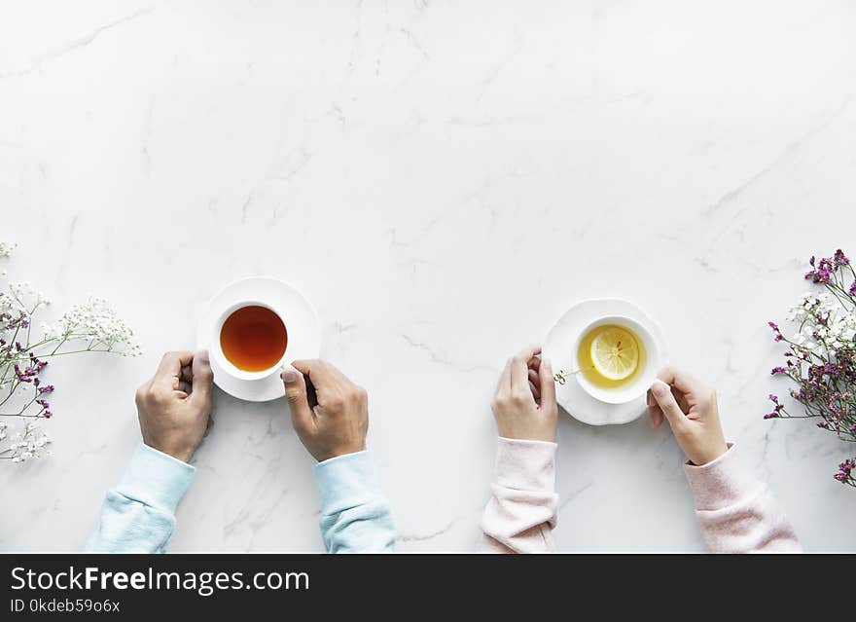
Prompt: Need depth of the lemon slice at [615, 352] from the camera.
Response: Depth: 1228 mm.

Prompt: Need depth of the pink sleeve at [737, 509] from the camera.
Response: Depth: 1216 mm.

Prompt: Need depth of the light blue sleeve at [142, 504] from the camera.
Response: Depth: 1212 mm.

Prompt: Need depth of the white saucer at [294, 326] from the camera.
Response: Depth: 1228 mm.

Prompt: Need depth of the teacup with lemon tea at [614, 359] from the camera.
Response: Depth: 1227 mm.

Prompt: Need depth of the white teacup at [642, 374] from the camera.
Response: Depth: 1215 mm.

